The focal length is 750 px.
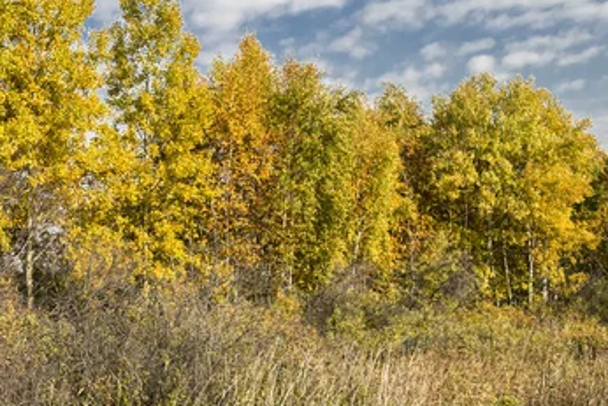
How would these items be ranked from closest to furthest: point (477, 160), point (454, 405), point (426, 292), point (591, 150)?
point (454, 405) → point (426, 292) → point (477, 160) → point (591, 150)

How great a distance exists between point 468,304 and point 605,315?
5.10 metres

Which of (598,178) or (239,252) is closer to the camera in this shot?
(239,252)

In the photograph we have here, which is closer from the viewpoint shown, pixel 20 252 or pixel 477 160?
pixel 20 252

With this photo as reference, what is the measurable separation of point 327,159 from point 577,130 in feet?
57.4

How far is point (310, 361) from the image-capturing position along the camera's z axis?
930 centimetres

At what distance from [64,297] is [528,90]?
2395cm

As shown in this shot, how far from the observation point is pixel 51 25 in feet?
58.9

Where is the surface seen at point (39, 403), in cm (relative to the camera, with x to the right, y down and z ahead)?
(-283, 214, 787)

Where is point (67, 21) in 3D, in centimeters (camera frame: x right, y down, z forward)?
(-557, -425, 1795)

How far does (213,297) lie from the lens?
13.4 m

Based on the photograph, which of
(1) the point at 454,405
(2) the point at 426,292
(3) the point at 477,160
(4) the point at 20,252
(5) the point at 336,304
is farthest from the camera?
(3) the point at 477,160

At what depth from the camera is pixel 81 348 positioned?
348 inches

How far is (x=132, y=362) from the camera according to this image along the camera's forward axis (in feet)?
29.0

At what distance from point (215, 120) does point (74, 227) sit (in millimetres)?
6337

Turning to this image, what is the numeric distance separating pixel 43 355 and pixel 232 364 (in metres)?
2.20

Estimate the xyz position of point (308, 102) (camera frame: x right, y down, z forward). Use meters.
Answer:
(0.13, -3.01, 23.08)

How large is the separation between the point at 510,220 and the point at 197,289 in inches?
802

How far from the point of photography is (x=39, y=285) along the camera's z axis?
15.6m

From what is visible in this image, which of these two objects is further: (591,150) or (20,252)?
(591,150)

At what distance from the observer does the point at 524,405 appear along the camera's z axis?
10.1m

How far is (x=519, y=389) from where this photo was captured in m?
10.5

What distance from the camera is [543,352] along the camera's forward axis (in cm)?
1354
